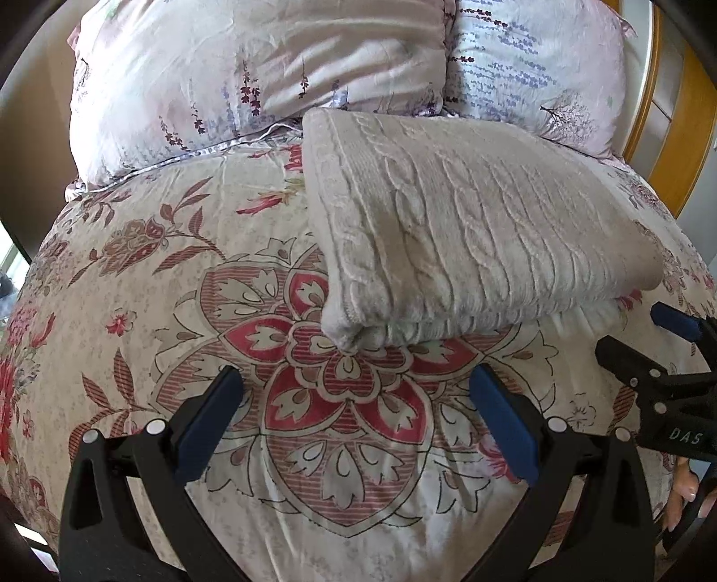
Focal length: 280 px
<question>what depth is the floral bedspread at pixel (148, 278) at</question>
<answer>14.7 cm</answer>
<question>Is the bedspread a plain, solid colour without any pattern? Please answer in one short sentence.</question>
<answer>No, the bedspread has a floral pattern.</answer>
<question>Quick check: how far is point (393, 519) from the floral bedspread at pixel (148, 278)?</question>
<answer>19.4 cm</answer>
<question>Point (279, 117) — depth?</question>
<answer>24.7 cm</answer>
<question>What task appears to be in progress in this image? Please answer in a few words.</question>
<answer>Folding or handling a blanket</answer>
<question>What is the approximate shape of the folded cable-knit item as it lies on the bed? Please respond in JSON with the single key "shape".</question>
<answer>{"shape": "rectangular"}</answer>
